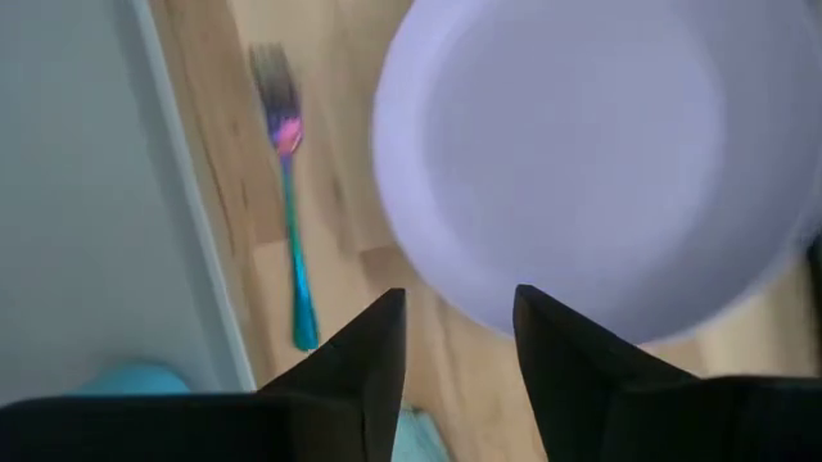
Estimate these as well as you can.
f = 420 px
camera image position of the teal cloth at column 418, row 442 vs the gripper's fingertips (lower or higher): lower
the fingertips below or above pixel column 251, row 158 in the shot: below
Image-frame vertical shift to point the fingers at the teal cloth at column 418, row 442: down
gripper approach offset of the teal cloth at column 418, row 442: 5 inches
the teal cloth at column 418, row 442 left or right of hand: left
